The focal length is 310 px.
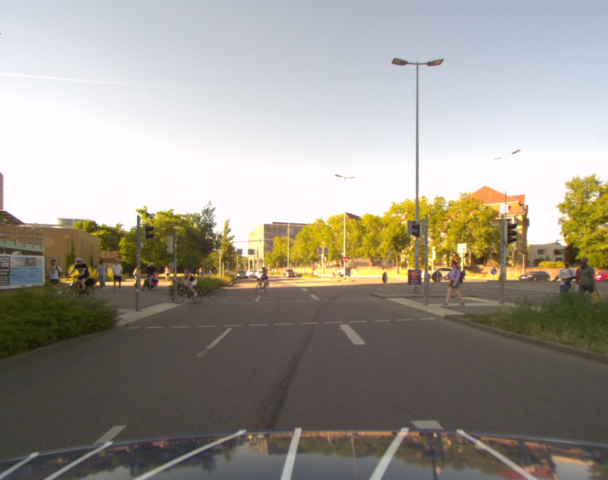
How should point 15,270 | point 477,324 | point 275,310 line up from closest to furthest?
point 477,324, point 275,310, point 15,270

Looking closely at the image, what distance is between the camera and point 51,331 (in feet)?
19.3

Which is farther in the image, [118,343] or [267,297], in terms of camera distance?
[267,297]

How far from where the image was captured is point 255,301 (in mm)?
15788

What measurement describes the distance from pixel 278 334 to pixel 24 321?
16.9ft

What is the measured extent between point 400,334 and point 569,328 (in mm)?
3558

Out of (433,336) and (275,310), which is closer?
(433,336)

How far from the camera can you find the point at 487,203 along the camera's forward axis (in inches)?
3230

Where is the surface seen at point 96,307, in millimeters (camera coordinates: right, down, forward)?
(-5280, 1730, 7754)

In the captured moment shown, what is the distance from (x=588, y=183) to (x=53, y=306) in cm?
9479

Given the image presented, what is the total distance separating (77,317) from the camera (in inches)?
265

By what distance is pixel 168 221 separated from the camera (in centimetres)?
4011

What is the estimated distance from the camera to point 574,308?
27.0 feet

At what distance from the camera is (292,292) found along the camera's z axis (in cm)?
2107

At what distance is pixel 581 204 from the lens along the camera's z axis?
242ft

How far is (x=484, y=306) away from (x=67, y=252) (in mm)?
41844

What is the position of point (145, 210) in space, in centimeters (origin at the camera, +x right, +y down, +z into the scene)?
(-2722, -486, 5416)

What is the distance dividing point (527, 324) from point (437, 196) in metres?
76.0

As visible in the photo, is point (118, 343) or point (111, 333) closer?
point (118, 343)

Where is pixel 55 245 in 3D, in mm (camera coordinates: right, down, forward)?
(-28477, 768, 35605)

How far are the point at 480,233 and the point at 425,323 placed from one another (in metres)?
65.9

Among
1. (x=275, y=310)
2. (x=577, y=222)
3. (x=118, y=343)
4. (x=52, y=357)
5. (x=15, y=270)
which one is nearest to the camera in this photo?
(x=52, y=357)

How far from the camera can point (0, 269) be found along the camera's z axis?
15.1 metres
